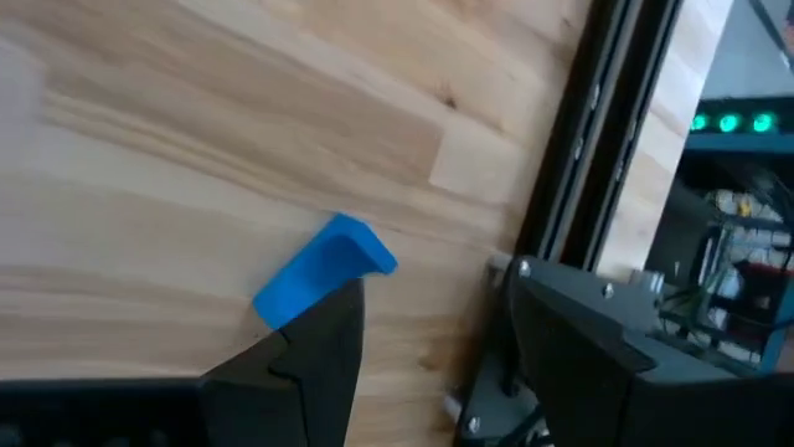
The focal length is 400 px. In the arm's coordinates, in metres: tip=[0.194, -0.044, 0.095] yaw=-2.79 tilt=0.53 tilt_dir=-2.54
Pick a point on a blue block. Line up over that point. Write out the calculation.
Blue block: at (345, 253)
Where the gripper would land: (315, 215)
Offset right in the image ≈ 0.012 m
Offset up in the image ≈ -0.019 m
Image right, in the arm's axes = (cos(yaw), sin(yaw)) = (cos(-2.79), sin(-2.79)) = (-0.939, -0.344)
Image up, in the arm's axes = (-sin(yaw), cos(yaw)) = (0.344, -0.939)
Move = offset right · image right + offset up · image up = 0.012 · (-0.939, -0.344) + (-0.019) · (0.344, -0.939) = (-0.018, 0.014) m
Target = tip + move = (0.194, -0.044) + (-0.018, 0.014) = (0.176, -0.030) m
Distance to move = √((-0.018)² + 0.014²) = 0.023 m
Lined up before moving (within 0.02 m)? 0.023 ≥ 0.02, so no
